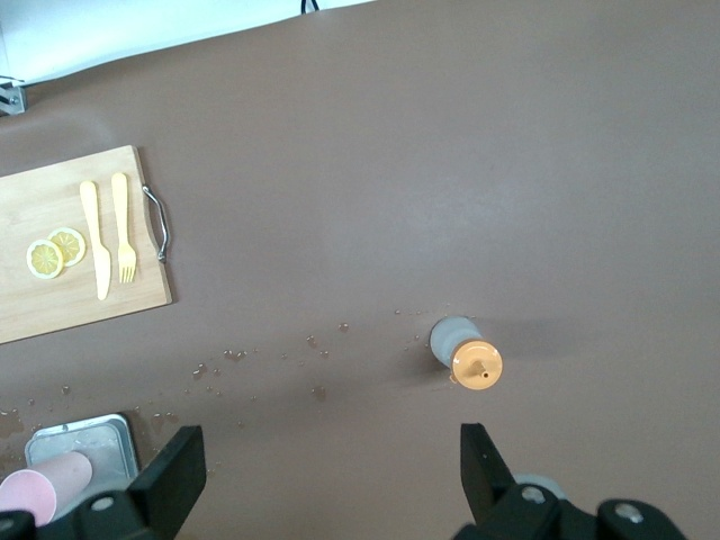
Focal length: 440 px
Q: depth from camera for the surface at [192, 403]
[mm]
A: 647
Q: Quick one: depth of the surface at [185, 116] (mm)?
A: 643
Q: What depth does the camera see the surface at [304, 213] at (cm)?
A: 63.5
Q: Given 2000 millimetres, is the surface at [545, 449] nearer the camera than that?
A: yes
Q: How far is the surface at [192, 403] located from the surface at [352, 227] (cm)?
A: 35.4
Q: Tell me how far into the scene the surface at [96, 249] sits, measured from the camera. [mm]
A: 631
